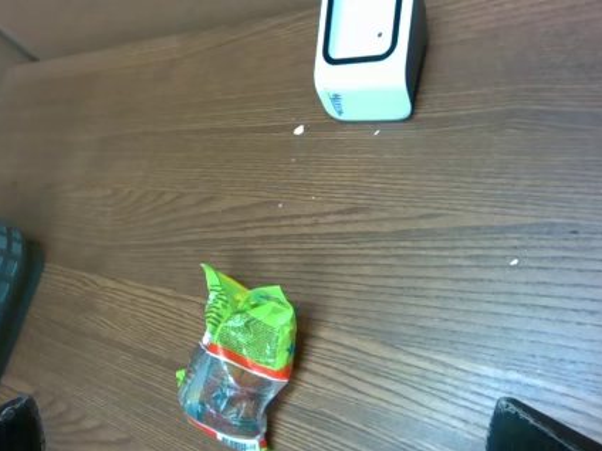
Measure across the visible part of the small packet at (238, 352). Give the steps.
Real size ~ 13.7 cm
Opposite edges: (218, 440), (254, 289)
Size in pixels = sqrt((254 - 218)**2 + (440 - 289)**2) = 155 px
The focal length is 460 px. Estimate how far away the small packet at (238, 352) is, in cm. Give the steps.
Depth = focal length * real size / size in pixels = 460 * 13.7 / 155 = 40.7 cm
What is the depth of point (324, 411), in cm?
39.9
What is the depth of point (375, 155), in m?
0.452
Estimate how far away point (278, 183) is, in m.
0.502
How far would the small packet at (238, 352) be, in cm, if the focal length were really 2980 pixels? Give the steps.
Depth = focal length * real size / size in pixels = 2980 * 13.7 / 155 = 263.4 cm
